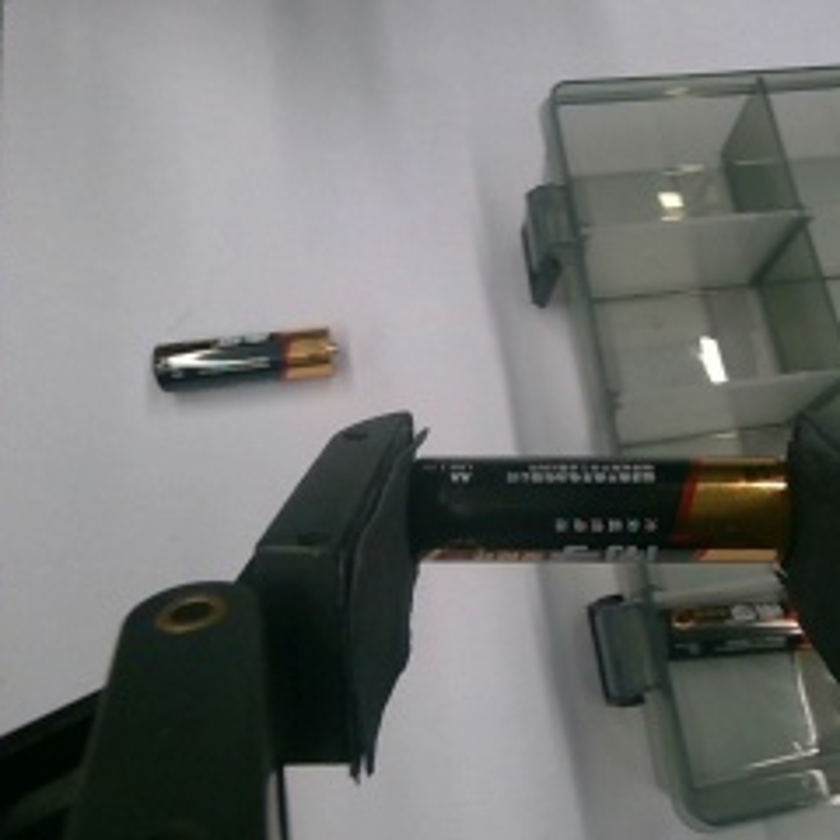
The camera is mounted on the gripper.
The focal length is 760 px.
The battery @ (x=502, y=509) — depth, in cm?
8.4 centimetres
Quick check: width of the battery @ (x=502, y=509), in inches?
0.4 inches
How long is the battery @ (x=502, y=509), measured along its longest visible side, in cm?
4.2 centimetres
